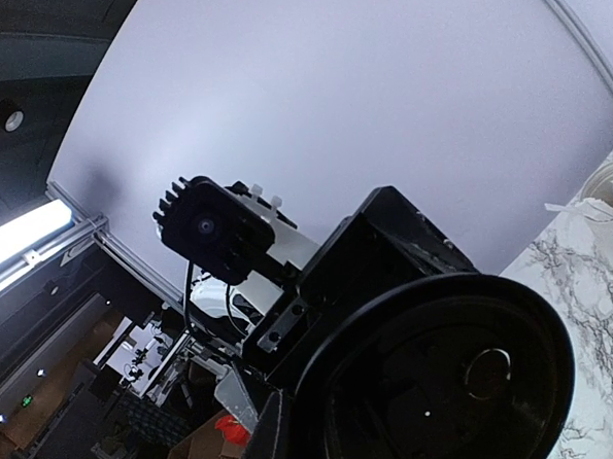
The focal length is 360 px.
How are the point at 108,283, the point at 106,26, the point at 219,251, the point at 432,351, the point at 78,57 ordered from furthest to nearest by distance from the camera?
the point at 106,26
the point at 78,57
the point at 108,283
the point at 219,251
the point at 432,351

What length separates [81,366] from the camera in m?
2.84

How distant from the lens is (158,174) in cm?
70.4

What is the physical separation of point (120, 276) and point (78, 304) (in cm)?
545.8

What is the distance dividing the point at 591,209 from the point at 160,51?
750 mm

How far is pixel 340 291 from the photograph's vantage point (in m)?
0.18

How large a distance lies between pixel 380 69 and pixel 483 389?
1.960ft

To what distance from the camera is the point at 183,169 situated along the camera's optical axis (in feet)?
2.28

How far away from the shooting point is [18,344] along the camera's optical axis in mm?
3768

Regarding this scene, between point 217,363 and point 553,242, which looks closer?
point 553,242

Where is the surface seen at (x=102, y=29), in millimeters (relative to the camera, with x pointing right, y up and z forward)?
(-1759, 1723, 2379)

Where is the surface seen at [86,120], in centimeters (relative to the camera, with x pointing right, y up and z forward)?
(-50.4, 24.7, 68.0)

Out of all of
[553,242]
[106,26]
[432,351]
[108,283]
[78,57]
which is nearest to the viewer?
[432,351]

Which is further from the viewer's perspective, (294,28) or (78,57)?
(78,57)

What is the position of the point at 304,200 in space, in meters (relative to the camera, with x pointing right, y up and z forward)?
(-0.004, 0.057, 0.686)

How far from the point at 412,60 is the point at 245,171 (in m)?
0.38

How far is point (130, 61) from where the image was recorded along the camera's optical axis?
62.3cm

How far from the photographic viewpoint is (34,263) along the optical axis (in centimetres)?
52.5

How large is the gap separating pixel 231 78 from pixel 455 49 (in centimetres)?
42.2

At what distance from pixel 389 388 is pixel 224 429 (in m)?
0.89

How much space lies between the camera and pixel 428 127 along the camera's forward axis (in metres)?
0.61

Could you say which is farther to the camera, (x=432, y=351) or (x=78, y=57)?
(x=78, y=57)

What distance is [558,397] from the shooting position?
0.09m
